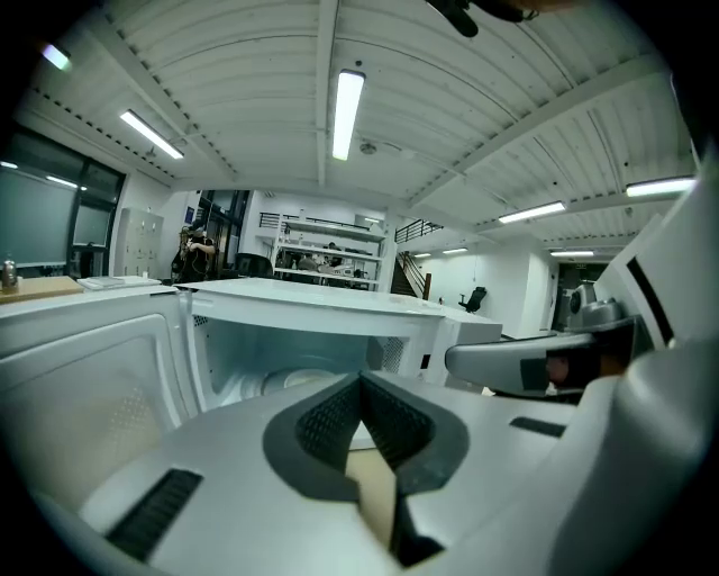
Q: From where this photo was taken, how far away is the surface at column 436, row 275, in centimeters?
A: 512.3 centimeters.
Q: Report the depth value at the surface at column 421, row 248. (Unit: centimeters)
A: 490.2 centimeters.
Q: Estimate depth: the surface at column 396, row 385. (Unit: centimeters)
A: 7.9 centimeters.
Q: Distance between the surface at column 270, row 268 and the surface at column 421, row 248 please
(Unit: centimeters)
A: 466.7 centimeters.
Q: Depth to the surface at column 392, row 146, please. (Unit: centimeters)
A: 170.3 centimeters.
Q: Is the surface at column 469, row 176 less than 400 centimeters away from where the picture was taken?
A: Yes.
